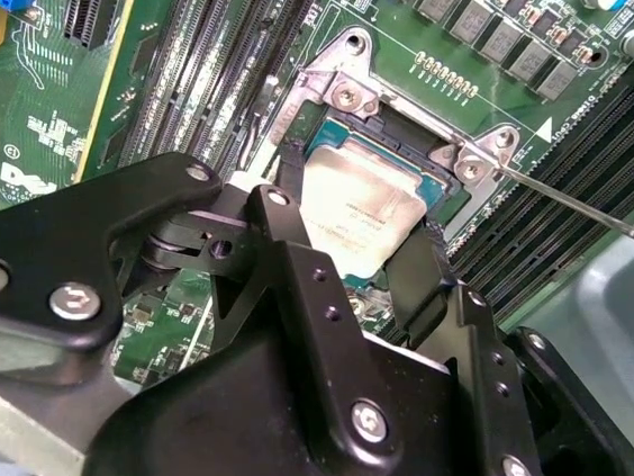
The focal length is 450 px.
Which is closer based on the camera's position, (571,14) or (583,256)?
(571,14)

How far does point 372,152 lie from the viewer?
0.456 ft

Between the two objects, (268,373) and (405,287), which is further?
(405,287)

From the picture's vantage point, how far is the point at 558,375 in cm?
10.2

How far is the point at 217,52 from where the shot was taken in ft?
0.419

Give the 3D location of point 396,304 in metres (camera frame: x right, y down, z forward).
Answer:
(0.025, 0.021, 0.142)

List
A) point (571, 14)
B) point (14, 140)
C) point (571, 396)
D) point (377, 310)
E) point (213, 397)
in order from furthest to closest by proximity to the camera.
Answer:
point (377, 310) → point (14, 140) → point (571, 14) → point (571, 396) → point (213, 397)

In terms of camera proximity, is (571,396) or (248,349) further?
(571,396)

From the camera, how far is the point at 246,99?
0.136 meters

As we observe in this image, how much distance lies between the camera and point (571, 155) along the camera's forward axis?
13.9cm

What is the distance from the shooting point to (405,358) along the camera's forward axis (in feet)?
0.288

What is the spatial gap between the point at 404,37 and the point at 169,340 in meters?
0.159

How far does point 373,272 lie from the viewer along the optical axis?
162 millimetres

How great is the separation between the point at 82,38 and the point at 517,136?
0.425ft

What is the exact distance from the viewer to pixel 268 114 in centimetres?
13.8

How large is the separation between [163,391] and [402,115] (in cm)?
10.8

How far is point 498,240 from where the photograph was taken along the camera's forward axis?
162 millimetres

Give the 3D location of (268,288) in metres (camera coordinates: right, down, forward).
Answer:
(-0.010, 0.010, 0.088)

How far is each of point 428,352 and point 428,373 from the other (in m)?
0.023

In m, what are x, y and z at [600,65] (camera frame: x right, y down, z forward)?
(0.083, -0.050, 0.127)

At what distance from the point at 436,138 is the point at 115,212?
0.101 metres

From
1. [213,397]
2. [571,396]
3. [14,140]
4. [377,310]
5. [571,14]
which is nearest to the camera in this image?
[213,397]
